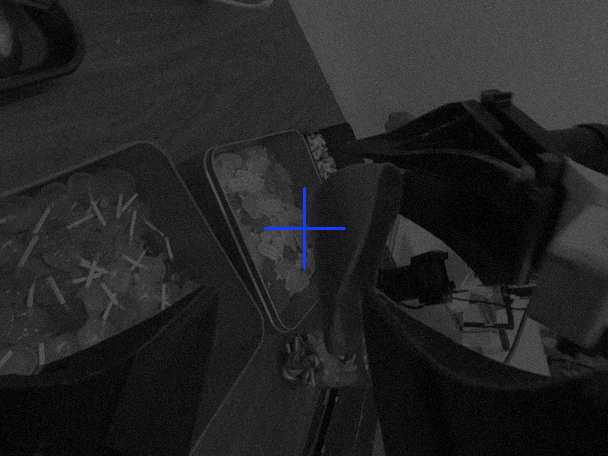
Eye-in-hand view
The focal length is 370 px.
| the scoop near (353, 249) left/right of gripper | right |
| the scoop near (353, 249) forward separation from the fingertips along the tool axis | 0.9 inches |
